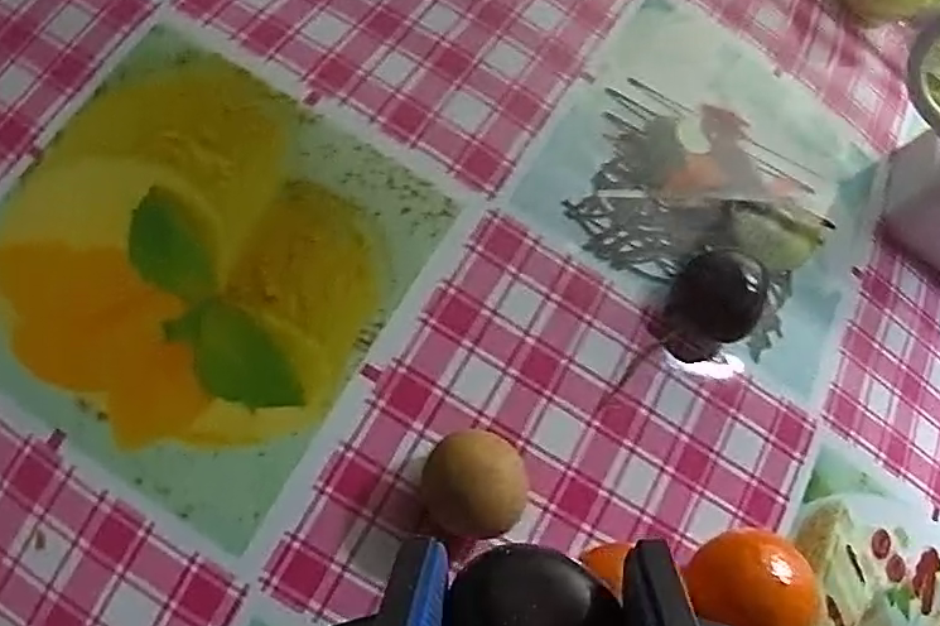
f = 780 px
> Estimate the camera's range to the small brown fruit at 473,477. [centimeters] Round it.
17
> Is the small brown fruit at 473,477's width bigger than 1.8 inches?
no
